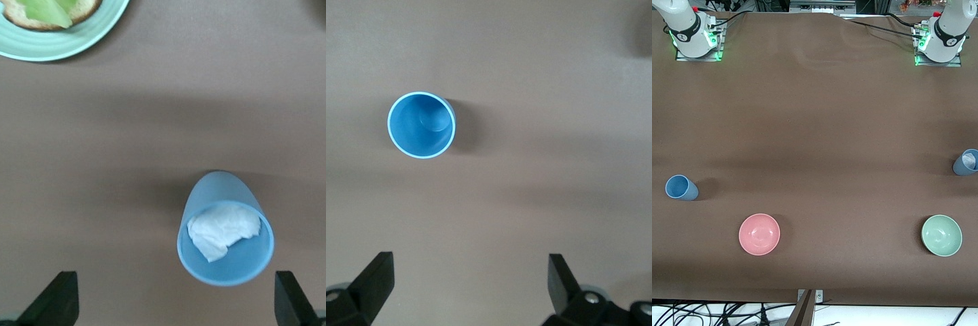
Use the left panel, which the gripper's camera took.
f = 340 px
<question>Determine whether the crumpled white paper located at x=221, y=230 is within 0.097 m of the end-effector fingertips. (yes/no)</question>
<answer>No</answer>
